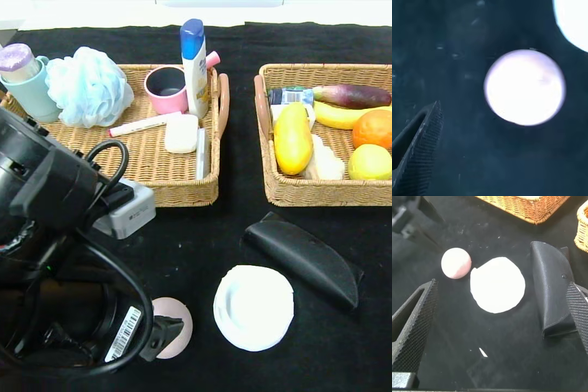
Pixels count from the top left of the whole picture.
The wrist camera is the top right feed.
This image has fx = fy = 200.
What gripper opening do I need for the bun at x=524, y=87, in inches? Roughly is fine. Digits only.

3

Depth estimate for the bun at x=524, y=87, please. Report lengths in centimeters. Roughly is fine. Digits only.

17

